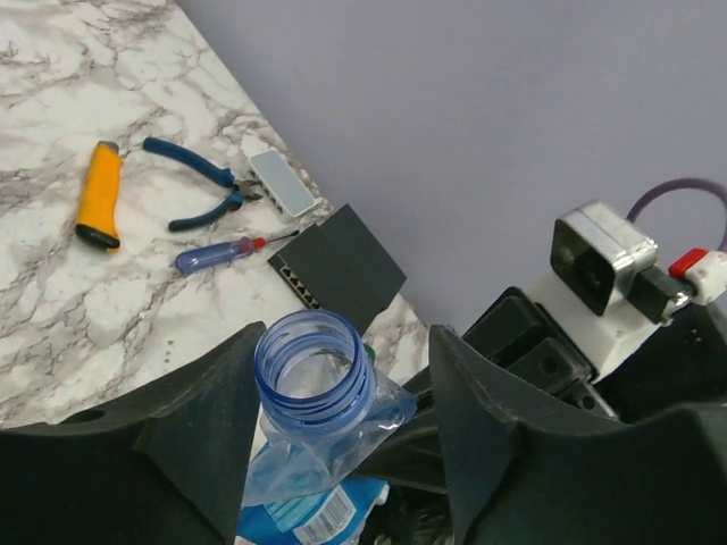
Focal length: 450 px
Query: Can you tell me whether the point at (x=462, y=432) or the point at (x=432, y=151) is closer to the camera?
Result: the point at (x=462, y=432)
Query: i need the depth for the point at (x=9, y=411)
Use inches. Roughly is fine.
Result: Somewhere near 13 inches.
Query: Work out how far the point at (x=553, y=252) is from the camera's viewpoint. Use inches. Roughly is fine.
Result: 9 inches.
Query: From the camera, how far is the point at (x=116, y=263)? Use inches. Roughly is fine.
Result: I'd estimate 17 inches.
